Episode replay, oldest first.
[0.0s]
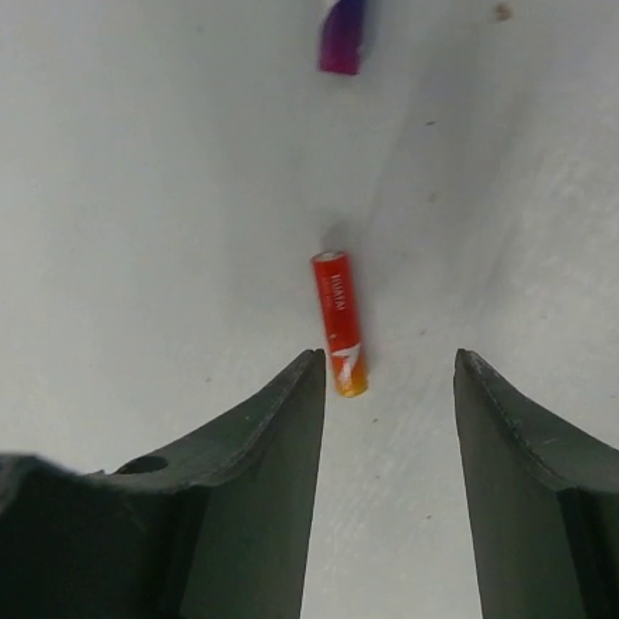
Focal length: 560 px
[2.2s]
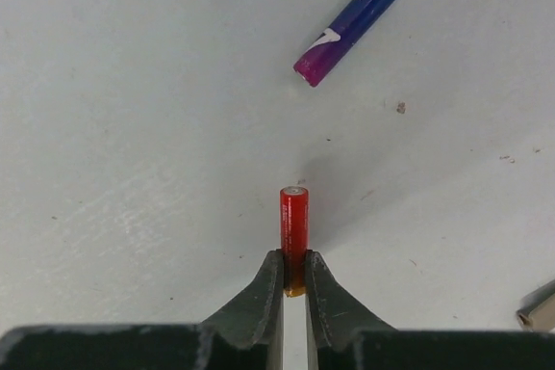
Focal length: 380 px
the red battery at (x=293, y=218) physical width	0.010 m.
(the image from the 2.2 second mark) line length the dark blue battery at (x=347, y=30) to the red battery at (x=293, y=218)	0.065 m.
